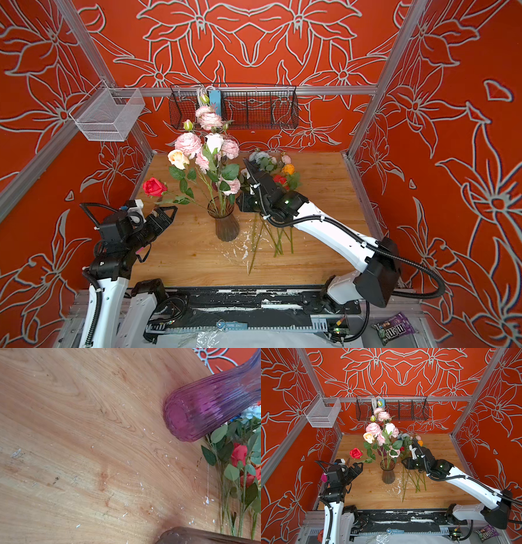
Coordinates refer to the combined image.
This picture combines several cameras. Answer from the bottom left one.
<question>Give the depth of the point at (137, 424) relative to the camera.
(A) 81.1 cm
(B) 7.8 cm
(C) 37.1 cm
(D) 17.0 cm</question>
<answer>(C)</answer>
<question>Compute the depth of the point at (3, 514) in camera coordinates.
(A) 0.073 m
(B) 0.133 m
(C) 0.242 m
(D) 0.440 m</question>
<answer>(C)</answer>
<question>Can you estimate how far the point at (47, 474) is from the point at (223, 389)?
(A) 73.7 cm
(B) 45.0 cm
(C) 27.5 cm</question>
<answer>(C)</answer>
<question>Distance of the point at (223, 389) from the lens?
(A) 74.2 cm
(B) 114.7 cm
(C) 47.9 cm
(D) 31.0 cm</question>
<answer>(D)</answer>
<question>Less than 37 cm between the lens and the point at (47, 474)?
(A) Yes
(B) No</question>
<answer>(A)</answer>
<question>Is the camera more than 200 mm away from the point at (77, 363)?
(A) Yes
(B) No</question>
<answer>(A)</answer>
